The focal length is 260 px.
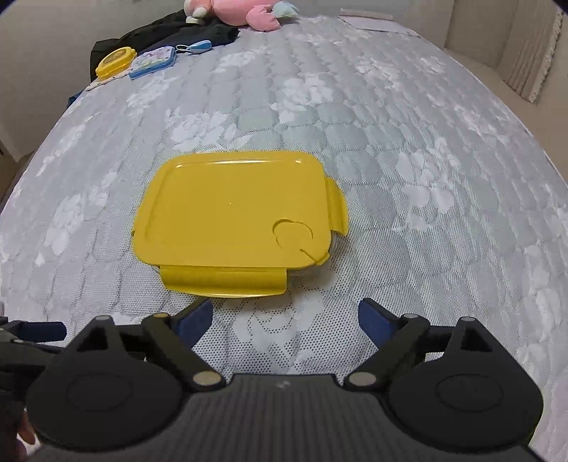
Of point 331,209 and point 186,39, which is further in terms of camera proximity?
point 186,39

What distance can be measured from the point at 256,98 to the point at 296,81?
0.111 m

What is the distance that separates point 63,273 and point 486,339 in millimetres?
456

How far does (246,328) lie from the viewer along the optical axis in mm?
254

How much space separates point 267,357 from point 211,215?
0.148 meters

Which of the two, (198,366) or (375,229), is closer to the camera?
(198,366)

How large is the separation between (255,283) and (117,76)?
2.958 ft

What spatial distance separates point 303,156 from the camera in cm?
28.5

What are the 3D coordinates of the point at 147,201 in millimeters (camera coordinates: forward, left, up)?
(260, 149, 42)

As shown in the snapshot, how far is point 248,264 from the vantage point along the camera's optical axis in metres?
0.221

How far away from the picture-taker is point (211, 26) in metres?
0.670

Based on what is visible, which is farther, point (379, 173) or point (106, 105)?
point (106, 105)

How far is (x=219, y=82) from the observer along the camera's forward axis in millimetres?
526

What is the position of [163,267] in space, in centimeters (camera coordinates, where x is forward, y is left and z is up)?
(22.2, 10.8, -2.5)

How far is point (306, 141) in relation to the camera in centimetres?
39.7

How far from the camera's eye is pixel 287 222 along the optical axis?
0.245m

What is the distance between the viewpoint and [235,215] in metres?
0.251
